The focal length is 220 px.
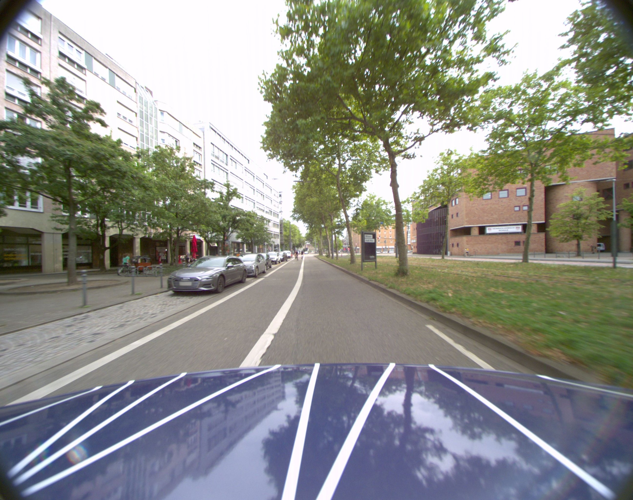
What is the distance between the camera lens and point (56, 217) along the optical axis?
1546cm

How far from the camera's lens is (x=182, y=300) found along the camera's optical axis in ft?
26.7

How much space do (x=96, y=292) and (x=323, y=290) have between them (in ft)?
31.8

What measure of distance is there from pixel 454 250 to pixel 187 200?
5283 centimetres

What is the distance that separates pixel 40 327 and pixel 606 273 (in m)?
21.8

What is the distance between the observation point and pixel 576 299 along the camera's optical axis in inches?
241

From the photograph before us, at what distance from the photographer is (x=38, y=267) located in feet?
61.4

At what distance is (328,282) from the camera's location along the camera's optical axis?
11.5m

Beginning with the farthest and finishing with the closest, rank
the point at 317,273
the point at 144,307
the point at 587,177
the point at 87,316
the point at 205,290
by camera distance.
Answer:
the point at 587,177 > the point at 317,273 > the point at 205,290 > the point at 144,307 > the point at 87,316

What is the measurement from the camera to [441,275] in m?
12.0

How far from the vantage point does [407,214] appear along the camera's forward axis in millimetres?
35338

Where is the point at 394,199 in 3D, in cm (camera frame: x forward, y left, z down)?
(1016, -351, -241)

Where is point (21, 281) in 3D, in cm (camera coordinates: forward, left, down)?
(1277, 1702, 165)

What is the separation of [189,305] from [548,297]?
10.7 metres

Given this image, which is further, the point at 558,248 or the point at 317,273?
the point at 558,248

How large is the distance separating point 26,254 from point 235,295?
22300mm

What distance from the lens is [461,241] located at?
47168 millimetres

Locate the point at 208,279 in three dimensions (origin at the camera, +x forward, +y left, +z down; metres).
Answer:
(8.19, 4.02, 0.99)

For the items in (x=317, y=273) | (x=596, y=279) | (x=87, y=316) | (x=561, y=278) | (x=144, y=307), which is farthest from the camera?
(x=317, y=273)

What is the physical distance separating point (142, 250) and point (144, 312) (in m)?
27.0

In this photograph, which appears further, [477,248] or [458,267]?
[477,248]

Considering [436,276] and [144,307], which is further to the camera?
[436,276]

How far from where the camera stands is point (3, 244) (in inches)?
656
